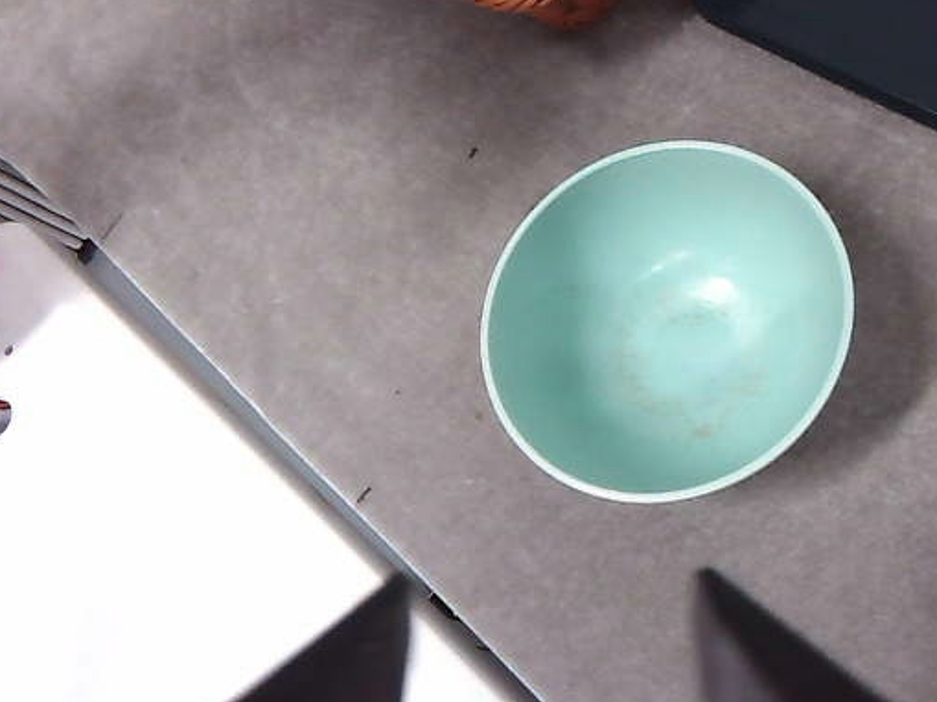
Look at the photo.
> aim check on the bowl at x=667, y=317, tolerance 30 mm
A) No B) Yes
A
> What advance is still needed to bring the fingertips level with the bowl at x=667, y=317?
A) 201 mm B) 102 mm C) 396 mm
A
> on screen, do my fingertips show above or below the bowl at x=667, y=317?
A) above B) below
B
